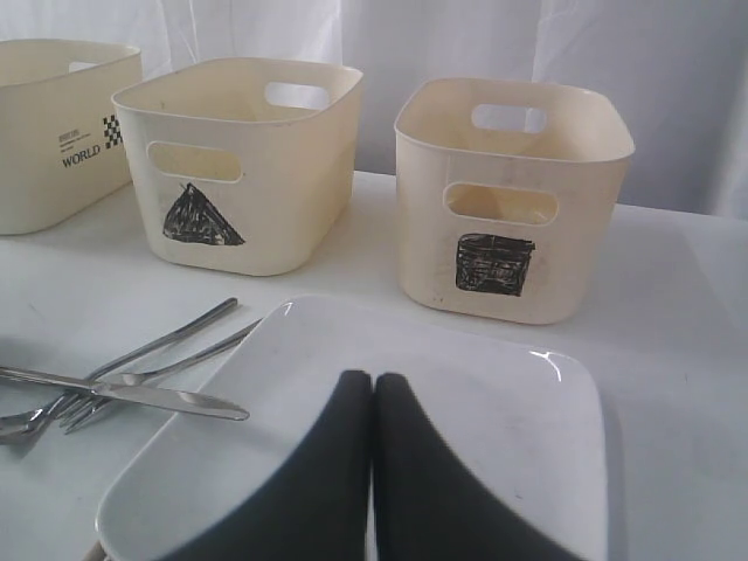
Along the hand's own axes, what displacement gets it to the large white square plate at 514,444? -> 8.7 cm right, 15.1 cm down, 18.0 cm forward.
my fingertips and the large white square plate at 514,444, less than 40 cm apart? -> Yes.
